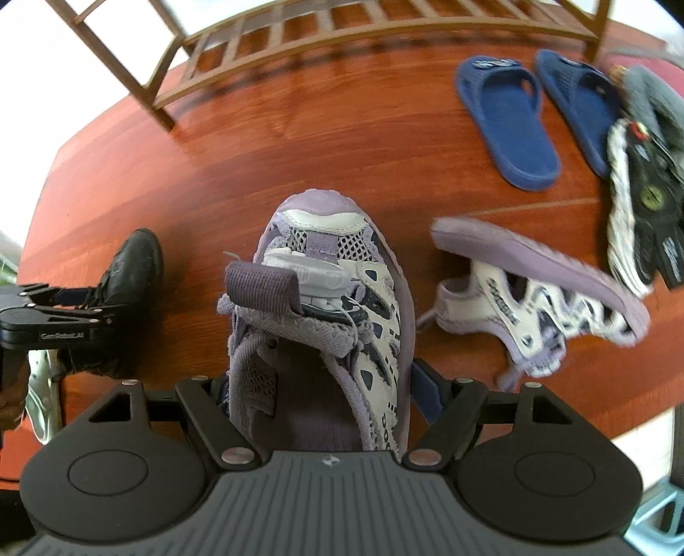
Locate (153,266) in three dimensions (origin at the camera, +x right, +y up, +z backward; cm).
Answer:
(-16.9, 1.8, -26.3)

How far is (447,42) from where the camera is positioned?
1.077ft

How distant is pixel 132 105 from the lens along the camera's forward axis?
0.47 m

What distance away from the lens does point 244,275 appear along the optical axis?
3.50 inches

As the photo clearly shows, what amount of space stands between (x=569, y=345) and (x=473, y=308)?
107 millimetres

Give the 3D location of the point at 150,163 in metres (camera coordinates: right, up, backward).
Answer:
(-0.269, 0.178, -0.384)

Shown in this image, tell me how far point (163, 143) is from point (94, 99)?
0.38 m

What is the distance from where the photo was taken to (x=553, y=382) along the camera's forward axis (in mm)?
198

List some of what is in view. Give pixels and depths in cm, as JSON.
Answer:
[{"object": "reddish wooden tabletop", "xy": [342, 141], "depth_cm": 30.8}, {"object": "slatted wooden rack", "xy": [300, 44], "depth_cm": 30.5}, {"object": "lilac sandal", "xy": [543, 291], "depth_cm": 16.5}]

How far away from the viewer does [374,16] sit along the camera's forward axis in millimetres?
304

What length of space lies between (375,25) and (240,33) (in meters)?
0.23

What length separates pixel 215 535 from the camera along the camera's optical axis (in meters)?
0.03

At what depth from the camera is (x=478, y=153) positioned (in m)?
0.27

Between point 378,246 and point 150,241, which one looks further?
point 150,241

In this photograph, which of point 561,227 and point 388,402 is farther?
point 561,227

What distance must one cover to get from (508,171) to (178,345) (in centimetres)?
35.2

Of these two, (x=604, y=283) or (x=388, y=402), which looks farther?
(x=604, y=283)

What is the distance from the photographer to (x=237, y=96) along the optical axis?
1.242ft
